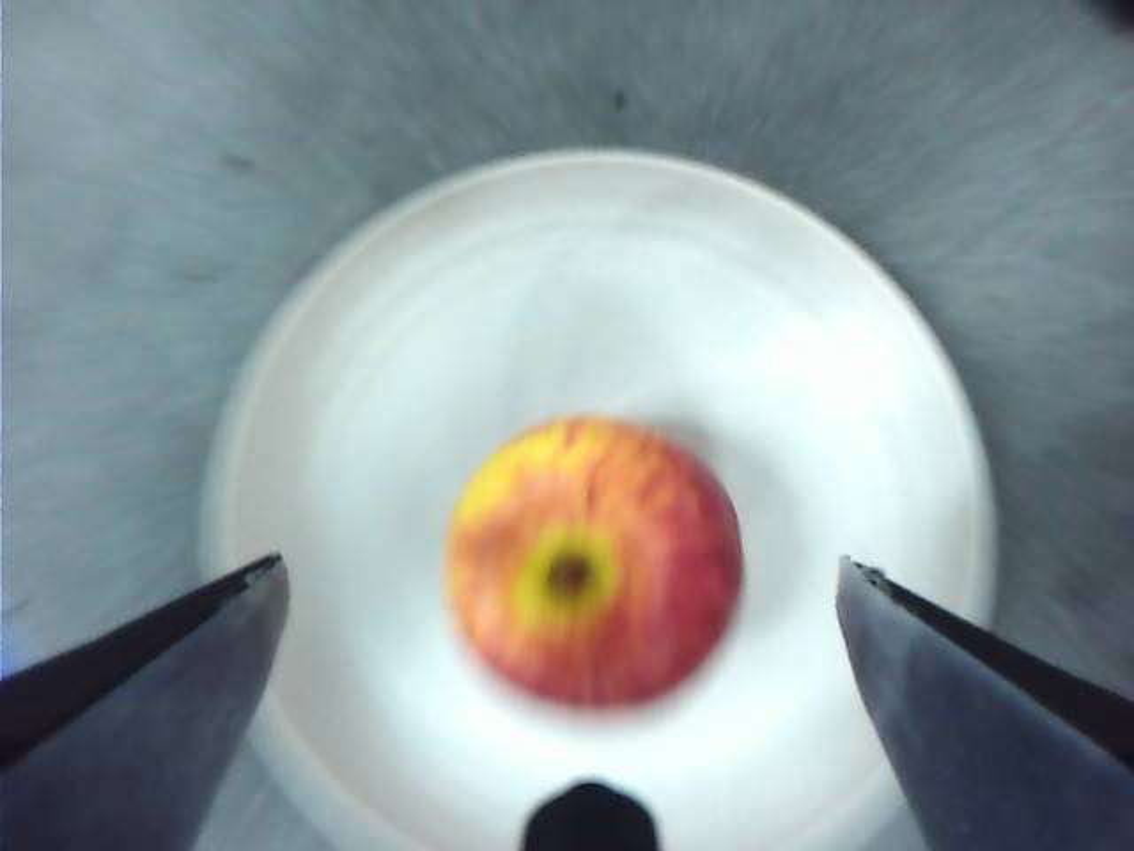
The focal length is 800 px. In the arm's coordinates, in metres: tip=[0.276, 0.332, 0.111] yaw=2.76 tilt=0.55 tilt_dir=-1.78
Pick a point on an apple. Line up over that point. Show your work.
Apple: pixel (594, 559)
Going straight down, the gripper lands at: (594, 573)
Offset right in the image ≈ 0.000 m
Offset up in the image ≈ 0.003 m
Image right, in the arm's axes = (cos(yaw), sin(yaw)) = (cos(2.76), sin(2.76)) = (-0.928, 0.372)
Image up, in the arm's axes = (-sin(yaw), cos(yaw)) = (-0.372, -0.928)
Move = offset right × image right + offset up × image up = 0.000 × (-0.928, 0.372) + 0.003 × (-0.372, -0.928) = (-0.001, -0.003) m
Goal = tip + move = (0.276, 0.332) + (-0.001, -0.003) = (0.275, 0.329) m
Distance to move = √((-0.001)² + (-0.003)²) = 0.003 m
Lined up before moving (within 0.02 m)? 0.003 < 0.02, so yes
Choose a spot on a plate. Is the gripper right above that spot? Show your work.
Plate: pixel (762, 320)
Going straight down, the gripper lands at: (594, 573)
Offset right in the image ≈ 0.043 m
Offset up in the image ≈ 0.070 m
Image right, in the arm's axes = (cos(yaw), sin(yaw)) = (cos(2.76), sin(2.76)) = (-0.928, 0.372)
Image up, in the arm's axes = (-sin(yaw), cos(yaw)) = (-0.372, -0.928)
Move = offset right × image right + offset up × image up = 0.043 × (-0.928, 0.372) + 0.070 × (-0.372, -0.928) = (-0.066, -0.049) m
Goal = tip + move = (0.276, 0.332) + (-0.066, -0.049) = (0.210, 0.283) m
Distance to move = √((-0.066)² + (-0.049)²) = 0.082 m
Lined up (within 0.02 m)? 0.082 ≥ 0.02, so no
